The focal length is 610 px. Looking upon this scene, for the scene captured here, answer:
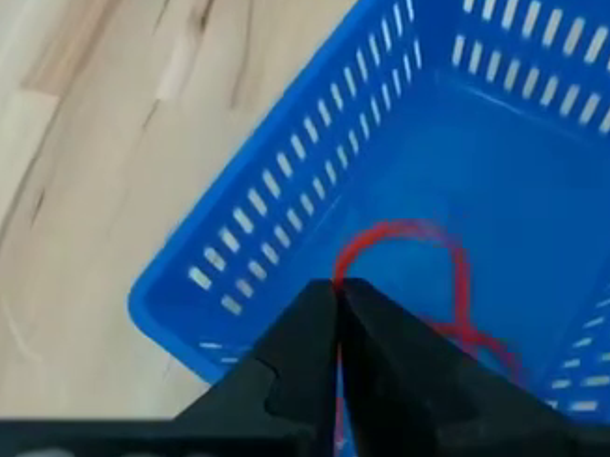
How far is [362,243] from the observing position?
8.29 inches

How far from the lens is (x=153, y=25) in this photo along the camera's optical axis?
0.265 meters

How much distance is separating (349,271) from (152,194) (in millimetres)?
84

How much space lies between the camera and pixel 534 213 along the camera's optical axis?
20.6 centimetres

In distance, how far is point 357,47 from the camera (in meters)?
0.185

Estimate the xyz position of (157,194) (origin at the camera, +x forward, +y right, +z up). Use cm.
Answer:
(23.3, -5.7, 1.3)

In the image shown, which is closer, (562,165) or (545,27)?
(545,27)

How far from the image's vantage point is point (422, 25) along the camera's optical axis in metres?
0.209

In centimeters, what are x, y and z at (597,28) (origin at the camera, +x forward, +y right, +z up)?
(17.8, 8.7, 5.9)

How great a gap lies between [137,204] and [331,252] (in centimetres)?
8.0

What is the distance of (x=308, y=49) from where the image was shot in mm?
247

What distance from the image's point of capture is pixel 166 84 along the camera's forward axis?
252 mm

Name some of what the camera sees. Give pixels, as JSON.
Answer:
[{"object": "band", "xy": [351, 256]}]

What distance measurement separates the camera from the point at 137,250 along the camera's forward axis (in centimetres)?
22.6

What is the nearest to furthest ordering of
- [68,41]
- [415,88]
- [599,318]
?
1. [599,318]
2. [415,88]
3. [68,41]

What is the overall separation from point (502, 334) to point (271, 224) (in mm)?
81

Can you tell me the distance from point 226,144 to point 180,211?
3.2 cm

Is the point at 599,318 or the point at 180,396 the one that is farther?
the point at 180,396
